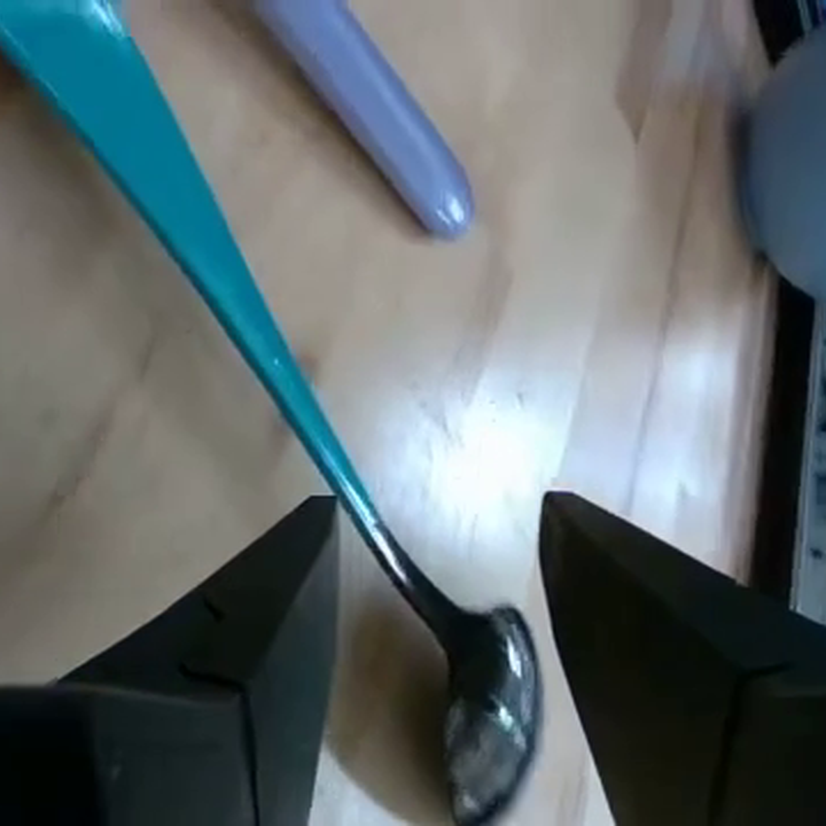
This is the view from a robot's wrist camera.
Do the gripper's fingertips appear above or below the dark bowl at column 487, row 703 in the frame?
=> above
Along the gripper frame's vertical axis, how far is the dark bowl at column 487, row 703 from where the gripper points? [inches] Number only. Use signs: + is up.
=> -1.9
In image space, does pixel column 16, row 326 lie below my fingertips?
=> no
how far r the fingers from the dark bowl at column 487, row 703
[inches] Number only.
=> 2.1
